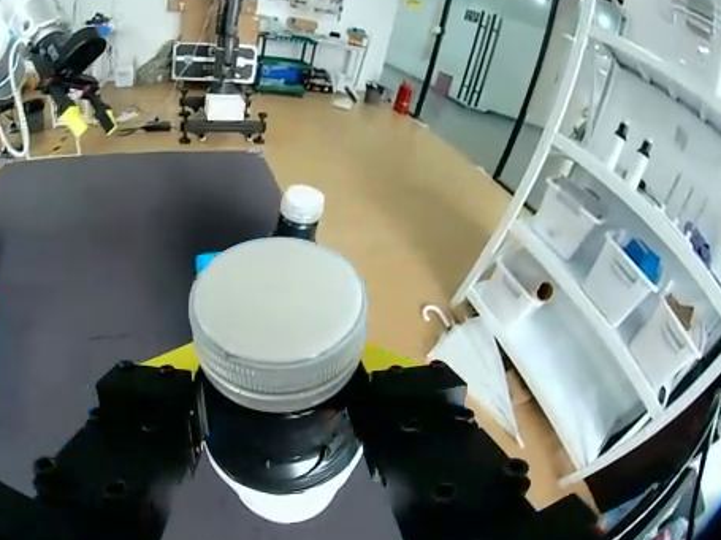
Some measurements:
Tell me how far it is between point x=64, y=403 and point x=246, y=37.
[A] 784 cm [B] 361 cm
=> [B] 361 cm
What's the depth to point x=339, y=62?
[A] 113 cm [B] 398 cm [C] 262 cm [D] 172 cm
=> [B] 398 cm
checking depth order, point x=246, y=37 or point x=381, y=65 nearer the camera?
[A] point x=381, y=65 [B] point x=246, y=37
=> [B] point x=246, y=37
